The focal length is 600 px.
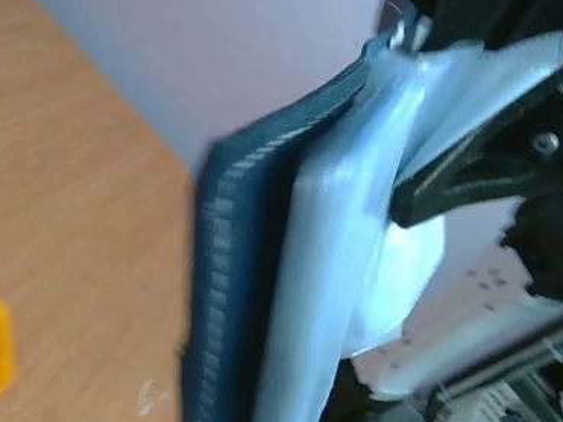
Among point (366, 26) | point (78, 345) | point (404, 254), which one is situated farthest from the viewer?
point (366, 26)

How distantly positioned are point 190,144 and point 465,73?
0.761 m

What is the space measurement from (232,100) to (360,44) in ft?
0.629

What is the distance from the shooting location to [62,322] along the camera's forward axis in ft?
1.751

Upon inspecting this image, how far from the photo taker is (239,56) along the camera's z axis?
2.745 ft

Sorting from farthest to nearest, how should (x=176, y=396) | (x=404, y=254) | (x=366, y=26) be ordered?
(x=366, y=26) → (x=176, y=396) → (x=404, y=254)

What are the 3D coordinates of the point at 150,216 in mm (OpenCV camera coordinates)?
(-164, 7, 734)

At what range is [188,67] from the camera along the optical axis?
85.4 cm

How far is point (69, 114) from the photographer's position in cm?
73.1

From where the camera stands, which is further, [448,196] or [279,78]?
[279,78]

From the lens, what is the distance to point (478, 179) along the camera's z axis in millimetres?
177

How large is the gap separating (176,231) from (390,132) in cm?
64.9

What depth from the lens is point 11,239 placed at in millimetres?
545

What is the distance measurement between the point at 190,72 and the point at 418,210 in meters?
0.745

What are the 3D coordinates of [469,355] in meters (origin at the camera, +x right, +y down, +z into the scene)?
(0.170, 0.132, 0.550)

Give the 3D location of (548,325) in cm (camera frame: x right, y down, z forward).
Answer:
(38.6, 16.7, 88.9)

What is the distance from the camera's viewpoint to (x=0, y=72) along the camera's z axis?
678 mm

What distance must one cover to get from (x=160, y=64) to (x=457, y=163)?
2.505ft

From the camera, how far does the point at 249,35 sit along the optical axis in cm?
82.4

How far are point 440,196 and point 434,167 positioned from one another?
0.013 meters

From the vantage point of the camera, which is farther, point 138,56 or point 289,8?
point 138,56

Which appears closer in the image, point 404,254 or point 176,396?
point 404,254

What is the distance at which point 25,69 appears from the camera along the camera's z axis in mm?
715
